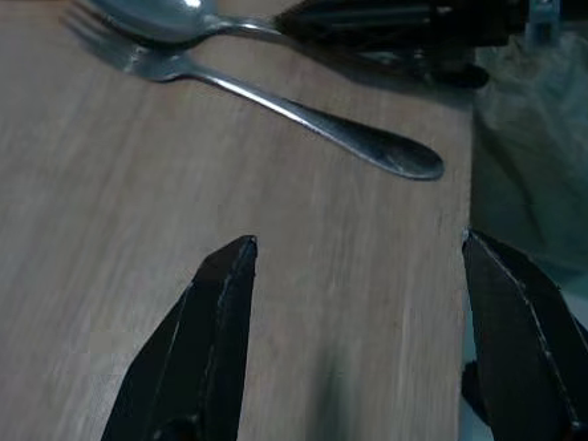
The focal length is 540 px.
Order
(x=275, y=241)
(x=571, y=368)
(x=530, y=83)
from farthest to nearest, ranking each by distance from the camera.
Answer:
(x=530, y=83)
(x=275, y=241)
(x=571, y=368)

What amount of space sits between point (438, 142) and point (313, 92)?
0.06 m

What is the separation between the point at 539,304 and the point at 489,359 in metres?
0.02

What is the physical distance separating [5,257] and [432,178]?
0.509ft

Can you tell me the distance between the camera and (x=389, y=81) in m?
0.23

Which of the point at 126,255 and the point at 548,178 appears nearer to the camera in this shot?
the point at 126,255

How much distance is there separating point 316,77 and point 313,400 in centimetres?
12.7

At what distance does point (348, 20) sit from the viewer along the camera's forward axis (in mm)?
214

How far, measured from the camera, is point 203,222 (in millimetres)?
196

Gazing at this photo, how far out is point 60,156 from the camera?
0.674 feet

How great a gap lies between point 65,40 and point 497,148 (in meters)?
0.56

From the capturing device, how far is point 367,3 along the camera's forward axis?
0.687 feet

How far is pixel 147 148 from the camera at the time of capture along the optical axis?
0.684 ft

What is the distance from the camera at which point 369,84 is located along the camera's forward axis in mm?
225

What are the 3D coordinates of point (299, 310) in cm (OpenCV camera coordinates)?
(0.2, 3.0, 18.4)

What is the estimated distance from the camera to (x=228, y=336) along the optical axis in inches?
3.28

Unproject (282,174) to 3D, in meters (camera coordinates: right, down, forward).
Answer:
(-0.004, -0.017, 0.205)

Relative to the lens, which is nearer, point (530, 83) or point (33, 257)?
point (33, 257)

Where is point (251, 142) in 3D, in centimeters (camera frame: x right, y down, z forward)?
(-1.6, -3.0, 21.1)

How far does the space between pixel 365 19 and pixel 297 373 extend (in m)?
0.14

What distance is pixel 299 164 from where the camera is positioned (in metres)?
0.21

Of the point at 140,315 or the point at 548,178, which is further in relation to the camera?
the point at 548,178

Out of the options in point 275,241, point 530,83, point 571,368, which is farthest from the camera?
point 530,83
